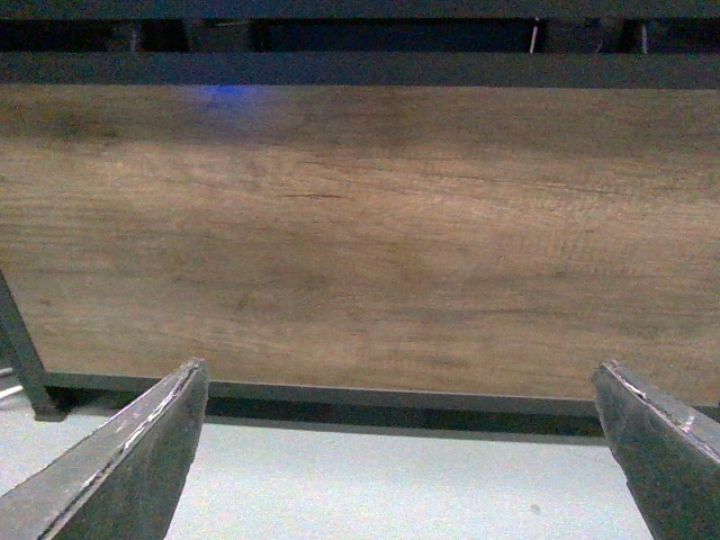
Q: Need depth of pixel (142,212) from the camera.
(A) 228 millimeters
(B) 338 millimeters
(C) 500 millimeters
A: (C)
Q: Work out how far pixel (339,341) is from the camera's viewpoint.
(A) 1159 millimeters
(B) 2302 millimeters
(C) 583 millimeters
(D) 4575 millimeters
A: (C)
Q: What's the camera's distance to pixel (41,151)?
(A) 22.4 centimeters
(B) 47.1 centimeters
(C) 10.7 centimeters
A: (B)
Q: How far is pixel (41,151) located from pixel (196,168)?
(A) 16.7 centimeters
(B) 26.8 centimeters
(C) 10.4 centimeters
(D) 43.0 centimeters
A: (A)
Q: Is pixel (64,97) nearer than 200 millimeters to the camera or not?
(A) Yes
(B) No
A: (B)
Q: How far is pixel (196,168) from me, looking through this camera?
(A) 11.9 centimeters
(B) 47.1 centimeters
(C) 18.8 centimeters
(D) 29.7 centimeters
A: (B)
